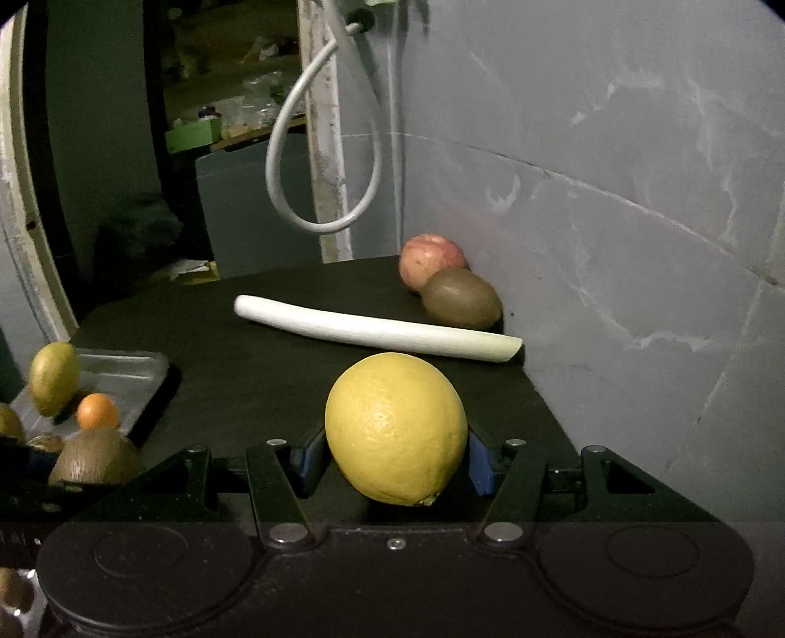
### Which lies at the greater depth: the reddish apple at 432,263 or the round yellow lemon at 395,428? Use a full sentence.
Between the reddish apple at 432,263 and the round yellow lemon at 395,428, the more distant from the lens is the reddish apple.

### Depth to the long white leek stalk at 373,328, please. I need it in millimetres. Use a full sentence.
The camera sees the long white leek stalk at 373,328 at a depth of 275 millimetres.

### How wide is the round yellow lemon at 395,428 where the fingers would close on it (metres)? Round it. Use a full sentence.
The span of the round yellow lemon at 395,428 from edge to edge is 0.05 metres.

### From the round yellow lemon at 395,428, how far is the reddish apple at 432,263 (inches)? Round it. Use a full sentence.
The vector from the round yellow lemon at 395,428 to the reddish apple at 432,263 has a length of 9 inches.

